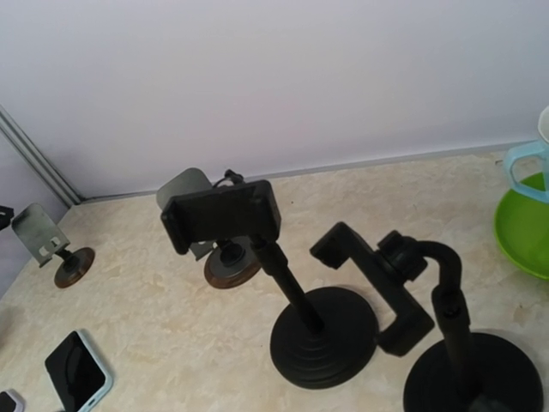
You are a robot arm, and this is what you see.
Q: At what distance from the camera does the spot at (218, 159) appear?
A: about 76.1cm
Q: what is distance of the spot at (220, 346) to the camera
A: about 48.5cm
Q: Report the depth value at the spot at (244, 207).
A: about 27.5cm
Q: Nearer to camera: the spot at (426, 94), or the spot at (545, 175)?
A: the spot at (545, 175)
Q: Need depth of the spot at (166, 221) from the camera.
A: about 27.8cm
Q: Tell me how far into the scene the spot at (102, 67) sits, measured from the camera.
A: about 69.4cm
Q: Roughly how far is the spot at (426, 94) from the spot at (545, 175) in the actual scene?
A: about 21.5cm
